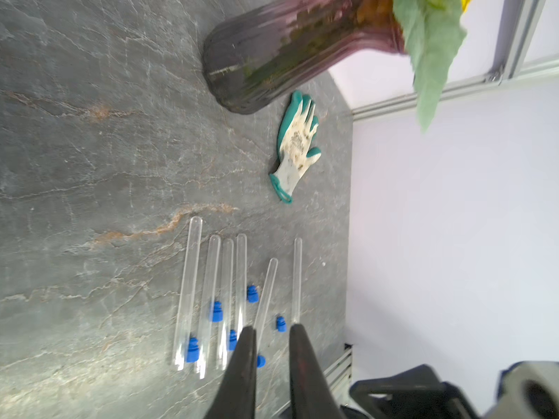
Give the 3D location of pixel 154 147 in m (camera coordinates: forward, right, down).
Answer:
(0.228, -0.126, -0.058)

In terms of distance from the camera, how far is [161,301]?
233mm

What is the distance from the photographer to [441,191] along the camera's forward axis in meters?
0.679

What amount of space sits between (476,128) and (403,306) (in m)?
0.494

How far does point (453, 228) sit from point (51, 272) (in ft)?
2.612

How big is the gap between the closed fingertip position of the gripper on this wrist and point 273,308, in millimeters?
317

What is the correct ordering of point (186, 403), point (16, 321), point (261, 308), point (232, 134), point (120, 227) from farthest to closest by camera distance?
point (261, 308) → point (232, 134) → point (186, 403) → point (120, 227) → point (16, 321)

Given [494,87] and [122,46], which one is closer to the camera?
[122,46]

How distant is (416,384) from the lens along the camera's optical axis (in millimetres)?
178

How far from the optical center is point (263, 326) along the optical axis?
14.60 inches

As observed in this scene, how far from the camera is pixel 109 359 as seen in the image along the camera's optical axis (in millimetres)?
193

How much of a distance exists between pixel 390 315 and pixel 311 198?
42.7cm

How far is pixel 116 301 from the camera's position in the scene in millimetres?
198

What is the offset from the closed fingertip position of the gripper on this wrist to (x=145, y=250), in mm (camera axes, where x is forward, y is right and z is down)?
(124, -123, -13)

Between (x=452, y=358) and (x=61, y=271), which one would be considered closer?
(x=61, y=271)

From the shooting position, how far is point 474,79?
2.183 feet

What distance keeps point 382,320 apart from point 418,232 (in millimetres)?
259

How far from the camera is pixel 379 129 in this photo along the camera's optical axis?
2.571 ft

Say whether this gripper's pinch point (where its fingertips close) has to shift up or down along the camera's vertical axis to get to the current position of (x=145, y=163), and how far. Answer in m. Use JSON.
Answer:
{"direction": "up", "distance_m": 0.092}

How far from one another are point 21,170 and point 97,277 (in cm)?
8.9

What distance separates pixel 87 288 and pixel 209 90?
235 millimetres

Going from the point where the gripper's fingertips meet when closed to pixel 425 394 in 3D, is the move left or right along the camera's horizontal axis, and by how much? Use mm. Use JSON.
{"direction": "right", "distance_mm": 111}

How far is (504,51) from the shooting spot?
58.1 cm

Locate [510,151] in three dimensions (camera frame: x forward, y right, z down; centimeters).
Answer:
(62.1, 57.7, -13.8)

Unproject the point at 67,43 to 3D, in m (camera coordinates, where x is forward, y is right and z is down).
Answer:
(0.171, -0.165, -0.121)

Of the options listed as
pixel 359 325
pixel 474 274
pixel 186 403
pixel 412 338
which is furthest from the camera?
pixel 359 325
